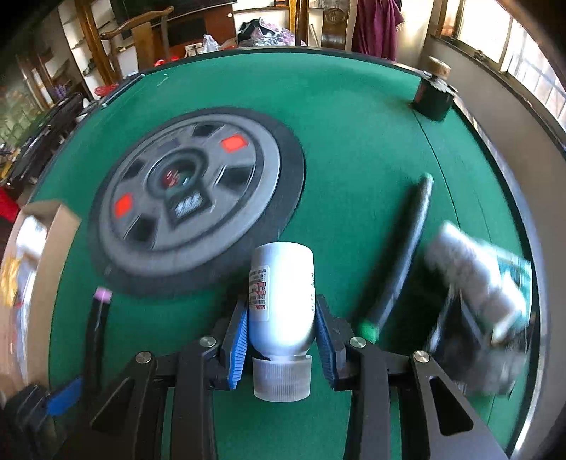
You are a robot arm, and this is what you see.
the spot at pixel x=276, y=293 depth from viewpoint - 90 mm.
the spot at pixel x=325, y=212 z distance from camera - 146 mm.
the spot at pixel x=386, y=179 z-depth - 157 mm.
